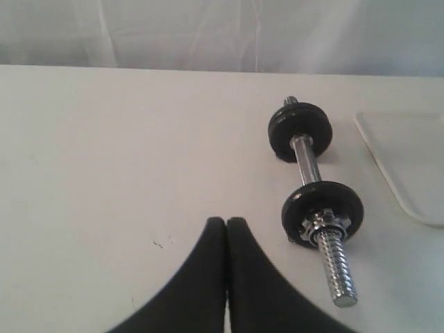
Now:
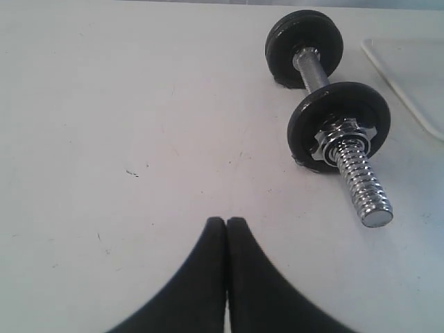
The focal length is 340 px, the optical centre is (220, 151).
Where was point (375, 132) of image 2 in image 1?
[350, 223]
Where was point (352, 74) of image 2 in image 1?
[343, 148]
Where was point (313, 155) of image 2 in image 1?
[301, 236]
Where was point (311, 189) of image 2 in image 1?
[299, 263]
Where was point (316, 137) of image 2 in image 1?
[303, 224]
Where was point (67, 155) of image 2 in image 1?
[106, 226]
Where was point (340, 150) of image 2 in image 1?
[322, 236]
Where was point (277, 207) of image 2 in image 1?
hidden
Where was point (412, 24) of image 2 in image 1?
[403, 95]
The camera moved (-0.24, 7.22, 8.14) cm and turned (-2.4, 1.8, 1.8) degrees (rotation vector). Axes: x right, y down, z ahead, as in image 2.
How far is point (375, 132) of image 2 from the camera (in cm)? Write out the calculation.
Same point in image 1: (350, 223)
Lens distortion: small
Without the rotation = (350, 223) rotated by (2.4, -1.8, -1.8) degrees = (339, 204)
Parallax in y = 204 - 132 = 72 px
Pixels from centre = 204 - 151 = 53 px
Depth = (focal length * move down - pixels from centre * move ahead) / parallax = (340 * 7.22 - 53 * 8.14) / 72 = (2454.8 - 431.42) / 72 = 2023.38 / 72 = 28.1 cm
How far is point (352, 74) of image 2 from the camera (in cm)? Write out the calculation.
Same point in image 1: (343, 148)
Lens distortion: small
Without the rotation = (343, 148) rotated by (2.4, -1.8, -1.8) degrees = (331, 130)
Parallax in y = 130 - 74 = 56 px
Pixels from centre = 130 - 151 = -21 px
Depth = (focal length * move down - pixels from centre * move ahead) / parallax = (340 * 7.22 - (-21) * 8.14) / 56 = (2454.8 - (-170.94)) / 56 = 2625.74 / 56 = 46.9 cm
